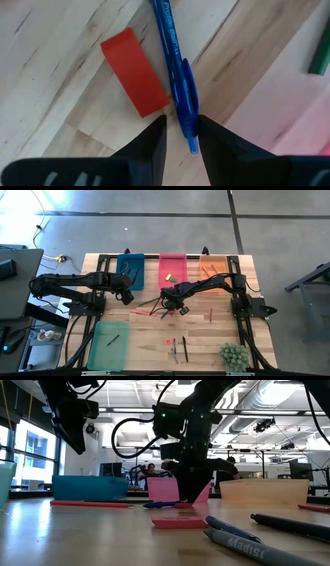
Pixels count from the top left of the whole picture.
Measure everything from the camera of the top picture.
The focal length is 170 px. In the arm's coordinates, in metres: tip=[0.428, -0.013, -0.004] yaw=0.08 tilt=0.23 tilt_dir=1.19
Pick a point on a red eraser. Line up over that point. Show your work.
Red eraser: pixel (135, 72)
Where the gripper would land: (184, 122)
Gap right in the picture ≈ -0.031 m
Gap up in the picture ≈ 0.032 m
Picture right, in the arm's axes = (cos(yaw), sin(yaw)) = (cos(0.08), sin(0.08)) = (0.997, 0.080)
Picture up, in the arm's axes = (-sin(yaw), cos(yaw)) = (-0.080, 0.997)
Move = gap right · picture right + gap up · picture up = -0.031 · (0.997, 0.080) + 0.032 · (-0.080, 0.997) = (-0.033, 0.029) m
Target = tip + move = (0.428, -0.013) + (-0.033, 0.029) = (0.395, 0.016) m
Distance to move = √((-0.033)² + 0.029²) = 0.044 m
Already lined up (within 0.02 m)? 0.044 ≥ 0.02, so no
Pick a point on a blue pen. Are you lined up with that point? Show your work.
Blue pen: pixel (174, 61)
Where the gripper would land: (184, 122)
Gap right in the picture ≈ -0.008 m
Gap up in the picture ≈ 0.038 m
Picture right, in the arm's axes = (cos(yaw), sin(yaw)) = (cos(0.08), sin(0.08)) = (0.997, 0.080)
Picture up, in the arm's axes = (-sin(yaw), cos(yaw)) = (-0.080, 0.997)
Move = gap right · picture right + gap up · picture up = -0.008 · (0.997, 0.080) + 0.038 · (-0.080, 0.997) = (-0.011, 0.037) m
Target = tip + move = (0.428, -0.013) + (-0.011, 0.037) = (0.417, 0.024) m
Distance to move = √((-0.011)² + 0.037²) = 0.039 m
Lined up (within 0.02 m)? 0.039 ≥ 0.02, so no
